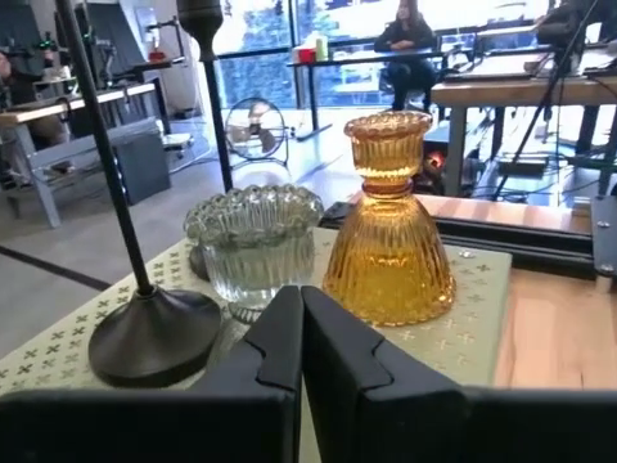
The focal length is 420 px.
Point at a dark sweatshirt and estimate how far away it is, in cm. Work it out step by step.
Pixel: (419, 34)
Endpoints: (380, 37), (432, 32)
Span in the image = √((432 - 380)² + (37 - 32)²) = 52 px
True span ≈ 41.1 cm
Distance from the camera = focal length · true span / span in the image = 420 · 41.1 / 52 = 332.0 cm
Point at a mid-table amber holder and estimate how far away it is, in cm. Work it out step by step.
Pixel: (387, 281)
Endpoints: (365, 117), (395, 325)
Span in the image = √((395 - 365)² + (325 - 117)²) = 210 px
True span ≈ 10.3 cm
Distance from the camera = focal length · true span / span in the image = 420 · 10.3 / 210 = 20.6 cm
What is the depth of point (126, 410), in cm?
3.5
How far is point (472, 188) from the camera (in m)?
2.229
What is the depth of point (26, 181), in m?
3.466
